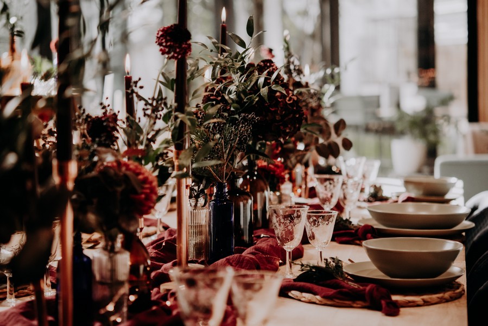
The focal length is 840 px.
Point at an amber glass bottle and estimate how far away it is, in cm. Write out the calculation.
Position in the image: (138, 274)
Endpoints: (134, 233), (140, 311)
Span in the image = √((140 − 134)² + (311 − 233)²) = 78 px
Actual span ≈ 14.7 cm
Depth = focal length × actual span / span in the image = 840 × 14.7 / 78 = 158.3 cm
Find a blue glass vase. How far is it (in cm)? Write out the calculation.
Position in the image: (221, 224)
Endpoints: (220, 258), (222, 183)
Span in the image = √((222 − 220)² + (258 − 183)²) = 75 px
Actual span ≈ 17.3 cm
Depth = focal length × actual span / span in the image = 840 × 17.3 / 75 = 193.8 cm
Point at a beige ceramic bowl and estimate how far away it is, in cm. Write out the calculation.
Position in the image: (418, 214)
Endpoints: (369, 213), (466, 215)
Span in the image = √((466 − 369)² + (215 − 213)²) = 97 px
Actual span ≈ 25.9 cm
Depth = focal length × actual span / span in the image = 840 × 25.9 / 97 = 224.3 cm
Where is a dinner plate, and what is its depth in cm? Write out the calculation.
Position in the image: (387, 281)
Endpoints: (344, 272), (460, 276)
Span in the image = √((460 − 344)² + (276 − 272)²) = 116 px
Actual span ≈ 24.0 cm
Depth = focal length × actual span / span in the image = 840 × 24.0 / 116 = 173.8 cm
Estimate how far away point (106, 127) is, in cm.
156.8
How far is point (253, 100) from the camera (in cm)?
204.8
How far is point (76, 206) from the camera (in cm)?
146.5
